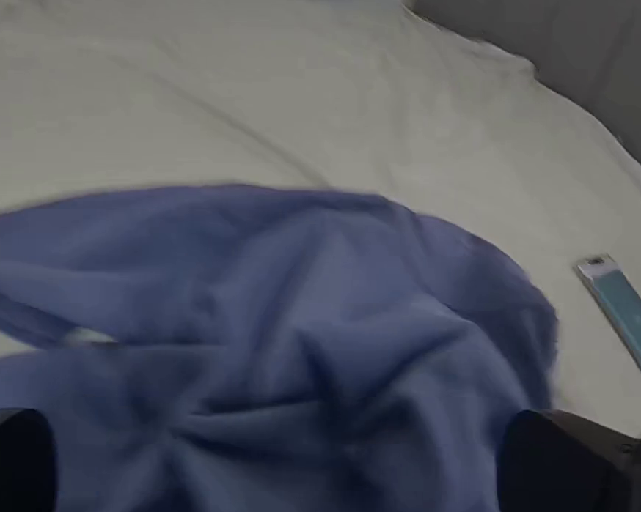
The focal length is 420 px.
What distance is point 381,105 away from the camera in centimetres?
50.3

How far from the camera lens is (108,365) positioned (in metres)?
0.21

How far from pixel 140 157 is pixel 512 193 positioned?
0.39 meters

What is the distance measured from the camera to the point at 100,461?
0.17 m

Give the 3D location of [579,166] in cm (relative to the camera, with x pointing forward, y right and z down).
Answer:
(53.0, 38.1, -11.9)

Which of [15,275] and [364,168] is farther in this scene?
[364,168]

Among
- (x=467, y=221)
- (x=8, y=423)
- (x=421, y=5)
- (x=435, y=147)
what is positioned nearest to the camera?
(x=8, y=423)

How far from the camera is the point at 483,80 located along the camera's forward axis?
0.65 m

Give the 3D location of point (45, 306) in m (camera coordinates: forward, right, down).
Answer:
(0.220, -0.168, 0.035)

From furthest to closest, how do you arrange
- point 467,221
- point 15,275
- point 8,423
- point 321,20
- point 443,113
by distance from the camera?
point 321,20
point 443,113
point 467,221
point 15,275
point 8,423

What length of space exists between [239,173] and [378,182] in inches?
5.15

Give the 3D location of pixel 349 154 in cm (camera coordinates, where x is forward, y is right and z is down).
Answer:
(40.8, 3.0, -10.0)

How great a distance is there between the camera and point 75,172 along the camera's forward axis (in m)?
0.30

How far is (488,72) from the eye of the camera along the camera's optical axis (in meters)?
0.69

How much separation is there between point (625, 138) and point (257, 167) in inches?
25.26

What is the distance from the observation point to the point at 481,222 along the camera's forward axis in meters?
0.39

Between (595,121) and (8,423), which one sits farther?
(595,121)

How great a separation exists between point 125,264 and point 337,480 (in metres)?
0.19

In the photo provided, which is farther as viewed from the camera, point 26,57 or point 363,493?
point 26,57

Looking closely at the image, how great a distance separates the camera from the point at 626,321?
0.36 meters

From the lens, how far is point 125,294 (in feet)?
0.79

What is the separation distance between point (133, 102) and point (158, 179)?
132 mm

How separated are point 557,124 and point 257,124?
1.632 feet
